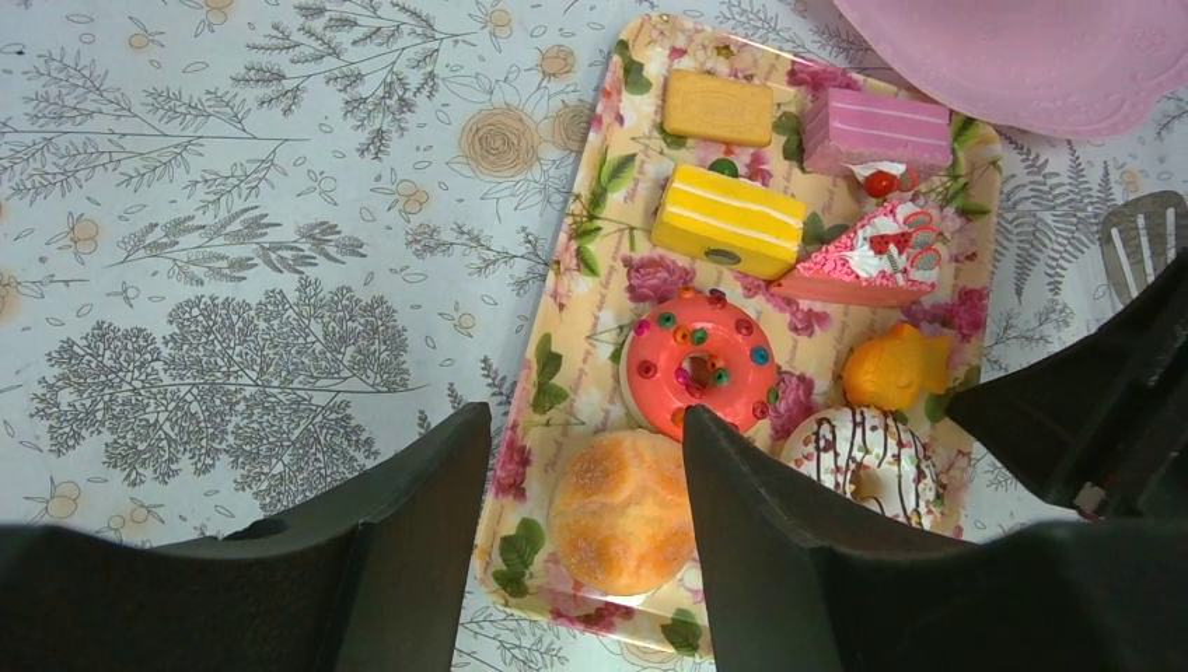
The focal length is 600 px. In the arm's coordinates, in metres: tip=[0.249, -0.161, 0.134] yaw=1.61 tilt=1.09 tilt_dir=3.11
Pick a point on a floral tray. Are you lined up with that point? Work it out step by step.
Floral tray: at (612, 276)
Where the gripper would land, going straight down: (554, 442)
Error right in the picture ≈ 0.027 m
Error up in the picture ≈ 0.078 m
Picture right, in the arm's axes = (cos(yaw), sin(yaw)) = (cos(1.61), sin(1.61)) = (-0.039, 0.999)
Picture up, in the arm's axes = (-sin(yaw), cos(yaw)) = (-0.999, -0.039)
Move = error right × picture right + error up × picture up = 0.027 × (-0.039, 0.999) + 0.078 × (-0.999, -0.039) = (-0.079, 0.024) m
Target = tip + move = (0.249, -0.161) + (-0.079, 0.024) = (0.170, -0.137) m
Distance to move = √((-0.079)² + 0.024²) = 0.083 m
Lined up (within 0.02 m)? 0.083 ≥ 0.02, so no
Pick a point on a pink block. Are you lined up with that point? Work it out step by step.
Pink block: at (863, 126)
Where the gripper would land, going straight down: (554, 442)
Error right in the picture ≈ 0.145 m
Error up in the picture ≈ 0.150 m
Picture right, in the arm's axes = (cos(yaw), sin(yaw)) = (cos(1.61), sin(1.61)) = (-0.039, 0.999)
Picture up, in the arm's axes = (-sin(yaw), cos(yaw)) = (-0.999, -0.039)
Move = error right × picture right + error up × picture up = 0.145 × (-0.039, 0.999) + 0.150 × (-0.999, -0.039) = (-0.156, 0.139) m
Target = tip + move = (0.249, -0.161) + (-0.156, 0.139) = (0.093, -0.022) m
Distance to move = √((-0.156)² + 0.139²) = 0.209 m
Lined up (within 0.02 m)? 0.209 ≥ 0.02, so no
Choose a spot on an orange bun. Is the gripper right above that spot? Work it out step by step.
Orange bun: at (621, 517)
Where the gripper would land, going straight down: (554, 442)
Error right in the picture ≈ 0.024 m
Error up in the picture ≈ -0.030 m
Picture right, in the arm's axes = (cos(yaw), sin(yaw)) = (cos(1.61), sin(1.61)) = (-0.039, 0.999)
Picture up, in the arm's axes = (-sin(yaw), cos(yaw)) = (-0.999, -0.039)
Move = error right × picture right + error up × picture up = 0.024 × (-0.039, 0.999) + (-0.030) × (-0.999, -0.039) = (0.029, 0.025) m
Target = tip + move = (0.249, -0.161) + (0.029, 0.025) = (0.278, -0.136) m
Distance to move = √(0.029² + 0.025²) = 0.038 m
Lined up (within 0.02 m)? 0.038 ≥ 0.02, so no
